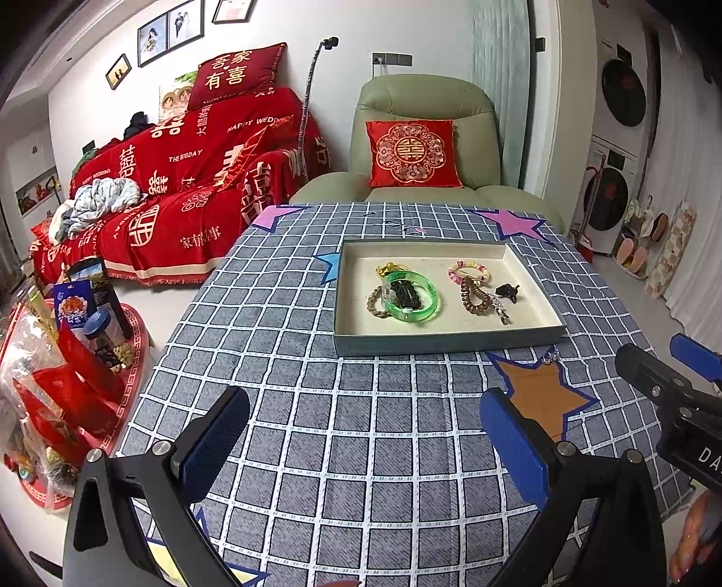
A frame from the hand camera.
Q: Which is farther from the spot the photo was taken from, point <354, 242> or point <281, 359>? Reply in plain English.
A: Of point <354, 242> and point <281, 359>, the one with the larger depth is point <354, 242>.
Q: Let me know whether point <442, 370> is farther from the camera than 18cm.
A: Yes.
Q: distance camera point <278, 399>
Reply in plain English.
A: The depth of point <278, 399> is 26.4cm.
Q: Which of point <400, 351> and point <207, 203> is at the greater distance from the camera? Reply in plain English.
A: For point <400, 351> versus point <207, 203>, the deeper object is point <207, 203>.
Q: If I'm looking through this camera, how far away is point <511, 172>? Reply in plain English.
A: Measured from the camera, point <511, 172> is 121.1cm away.
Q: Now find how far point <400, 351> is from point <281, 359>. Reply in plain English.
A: The segment joining point <281, 359> and point <400, 351> has a length of 13.4cm.
